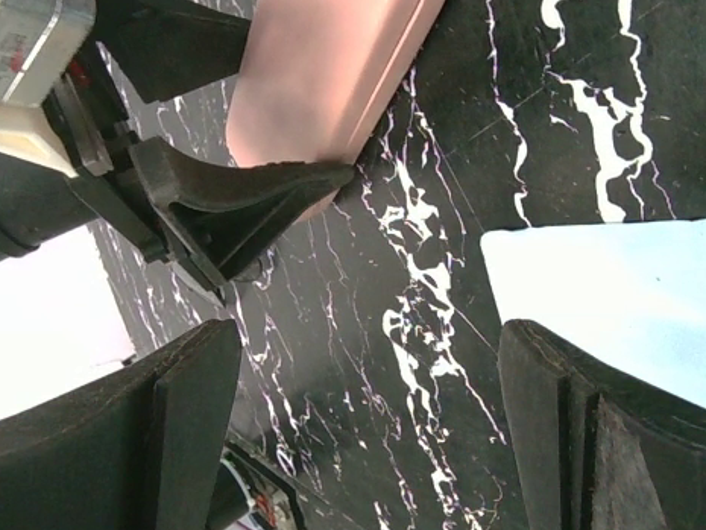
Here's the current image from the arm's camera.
Prompt: Of point [353, 23] and point [700, 283], which lies nearer to the camera? Tell me briefly.
Response: The closer one is point [700, 283].

Prompt: How far are point [324, 216] and point [545, 170] from each other? Tell me briefly.
Response: 15.1 cm or so.

Prompt: What's the camera depth reading for point [545, 170]? Tell me briefly.
Response: 21.4 cm.

Prompt: Say the depth of point [444, 339]. Tell me briefly.
Response: It's 29.8 cm away.

Prompt: Point [620, 421] — depth? Tell me briefly.
Response: 7.7 cm, roughly.

